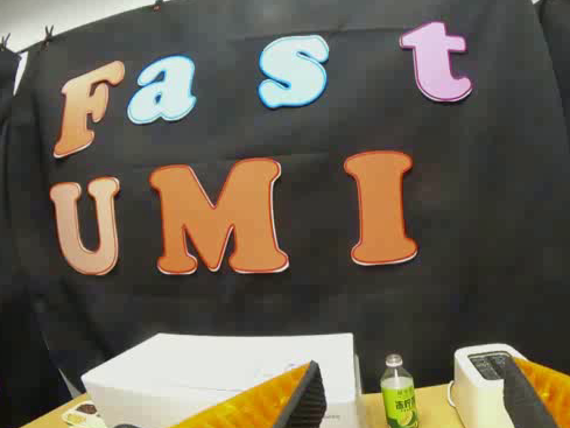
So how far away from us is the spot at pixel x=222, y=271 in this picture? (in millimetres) 907 millimetres
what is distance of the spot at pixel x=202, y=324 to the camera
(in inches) 35.8 inches
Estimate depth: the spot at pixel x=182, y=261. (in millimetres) 926 millimetres
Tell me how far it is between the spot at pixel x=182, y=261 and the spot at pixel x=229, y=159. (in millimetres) 312 millimetres
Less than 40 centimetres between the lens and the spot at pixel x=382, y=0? No
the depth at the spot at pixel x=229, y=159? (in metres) 0.926 metres
